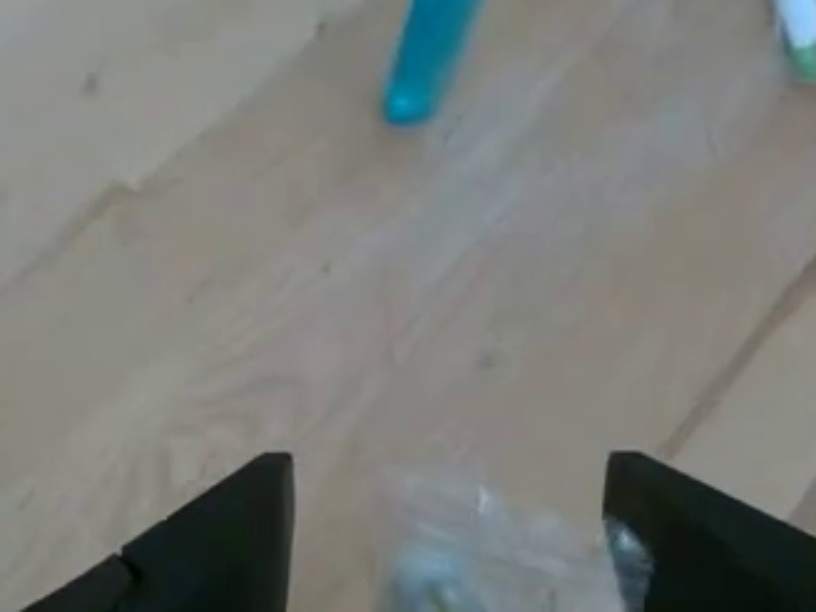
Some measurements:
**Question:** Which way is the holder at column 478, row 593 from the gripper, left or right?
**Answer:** Right.

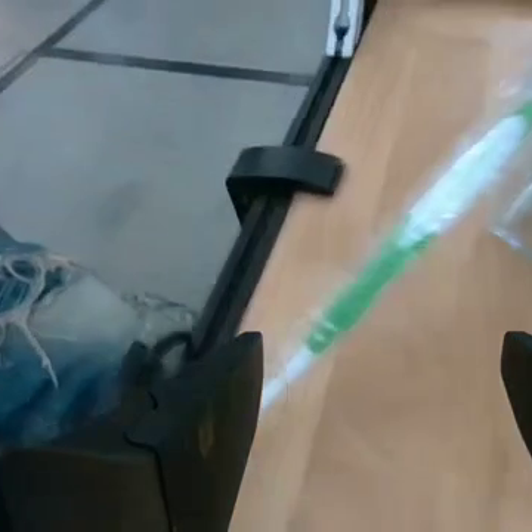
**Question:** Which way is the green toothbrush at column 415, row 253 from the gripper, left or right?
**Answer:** Right.

